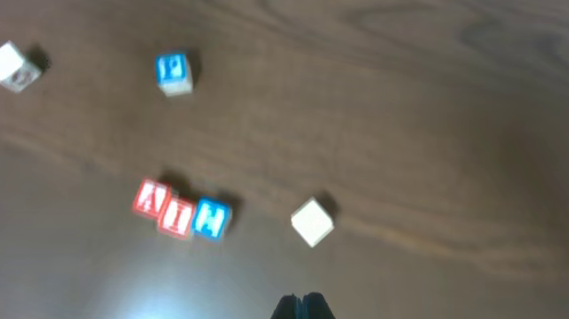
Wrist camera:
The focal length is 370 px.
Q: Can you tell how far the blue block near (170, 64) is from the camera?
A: 382 millimetres
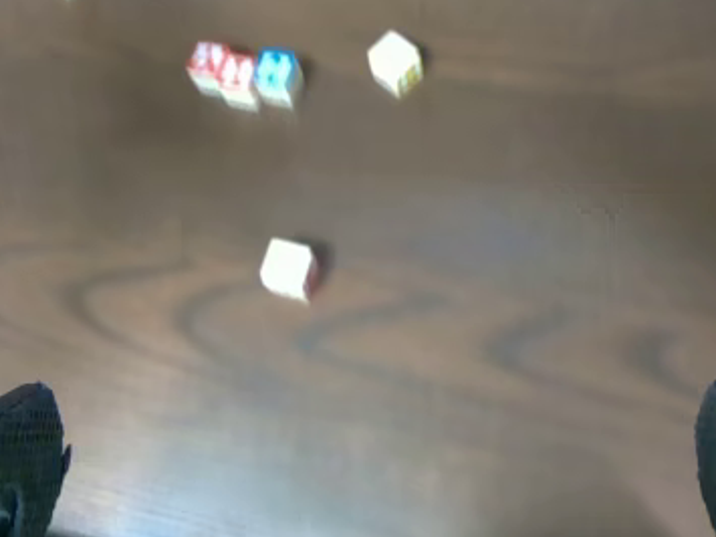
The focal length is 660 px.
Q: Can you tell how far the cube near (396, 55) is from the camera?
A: 524 millimetres
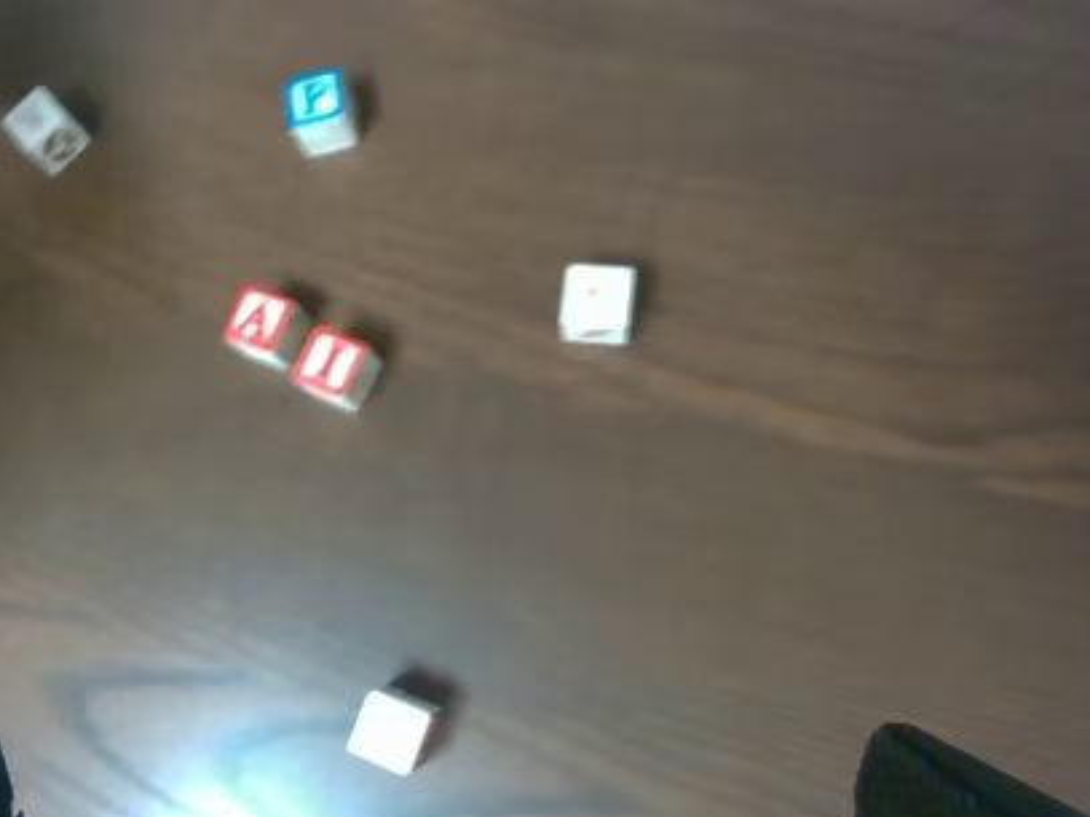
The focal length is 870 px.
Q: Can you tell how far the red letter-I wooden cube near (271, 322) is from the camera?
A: 443 millimetres
